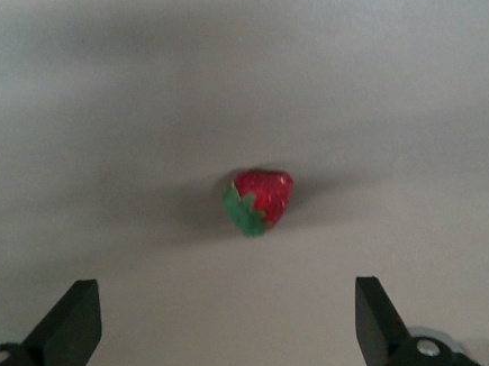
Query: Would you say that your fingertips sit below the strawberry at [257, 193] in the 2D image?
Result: yes
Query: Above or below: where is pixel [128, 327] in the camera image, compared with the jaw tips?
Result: below
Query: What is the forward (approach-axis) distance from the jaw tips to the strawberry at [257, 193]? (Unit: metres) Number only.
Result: 0.054
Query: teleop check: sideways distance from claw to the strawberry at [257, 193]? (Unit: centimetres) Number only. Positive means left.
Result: -1.2
